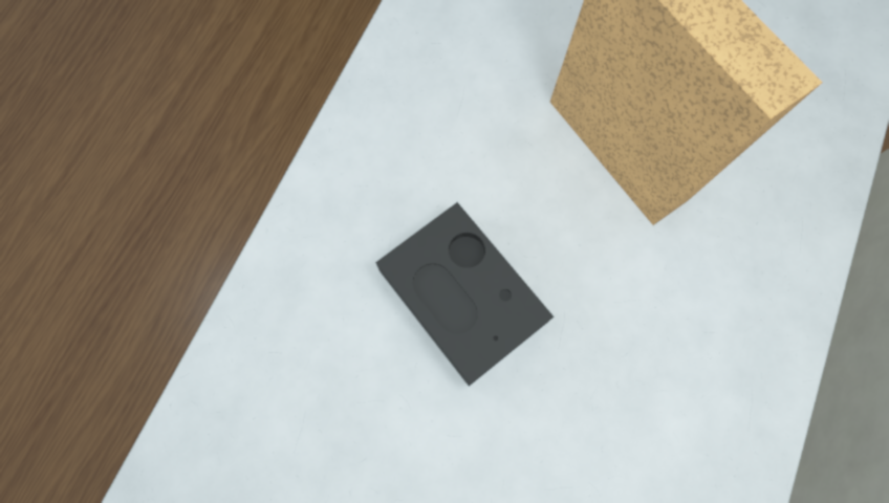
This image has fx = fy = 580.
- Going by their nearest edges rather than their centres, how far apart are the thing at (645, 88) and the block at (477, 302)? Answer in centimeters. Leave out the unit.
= 15
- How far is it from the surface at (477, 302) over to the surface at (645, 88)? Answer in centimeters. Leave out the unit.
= 24
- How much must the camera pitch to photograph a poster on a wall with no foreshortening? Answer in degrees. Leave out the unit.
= 74
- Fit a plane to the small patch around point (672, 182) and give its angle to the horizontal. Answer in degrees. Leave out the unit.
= 90
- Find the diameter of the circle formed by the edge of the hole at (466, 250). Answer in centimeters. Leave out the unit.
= 4
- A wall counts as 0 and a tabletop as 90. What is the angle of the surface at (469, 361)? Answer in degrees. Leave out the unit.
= 90
